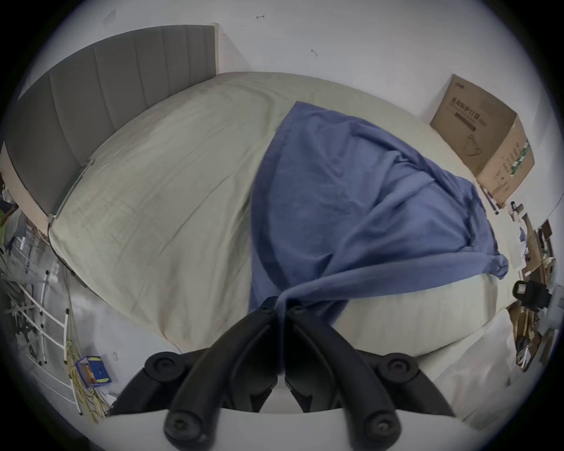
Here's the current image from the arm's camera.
what is distance of the spot at pixel (x=223, y=262) to the camera
In m, please. Answer in a sentence.
The spot at pixel (x=223, y=262) appears at a camera distance of 0.138 meters.
I want to know how far the spot at pixel (x=275, y=161) is from the camera. In m, please. Answer in a sentence.
The estimated depth of the spot at pixel (x=275, y=161) from the camera is 0.211 meters.
In this image, is the spot at pixel (x=295, y=325) over 0.1 meters away from the camera?
No
Work out how far the spot at pixel (x=275, y=116) is from the camera's viewpoint. In m, please. Answer in a sentence.
The scene depth at the spot at pixel (x=275, y=116) is 0.297 meters.
